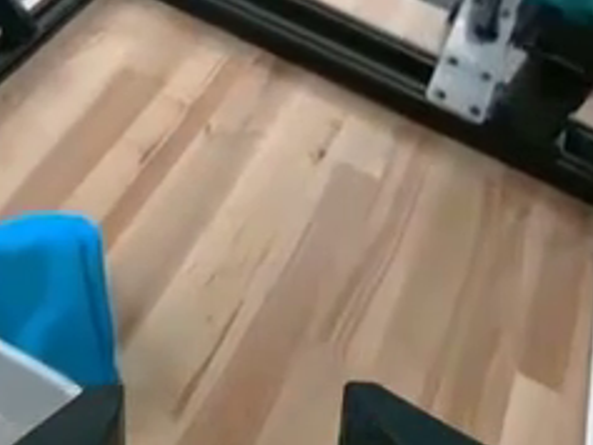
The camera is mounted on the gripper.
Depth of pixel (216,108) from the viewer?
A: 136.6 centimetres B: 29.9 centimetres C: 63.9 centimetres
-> C
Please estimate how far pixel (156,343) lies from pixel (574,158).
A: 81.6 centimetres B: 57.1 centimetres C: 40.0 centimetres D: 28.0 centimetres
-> C
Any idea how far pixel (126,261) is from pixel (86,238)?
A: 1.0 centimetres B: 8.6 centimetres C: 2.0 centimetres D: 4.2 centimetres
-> B
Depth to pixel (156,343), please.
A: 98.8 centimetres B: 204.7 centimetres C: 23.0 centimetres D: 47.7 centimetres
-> D
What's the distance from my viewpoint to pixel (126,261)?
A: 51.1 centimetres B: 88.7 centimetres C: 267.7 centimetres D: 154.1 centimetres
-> A
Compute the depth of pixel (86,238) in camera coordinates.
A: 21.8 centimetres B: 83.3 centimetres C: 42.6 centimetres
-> C
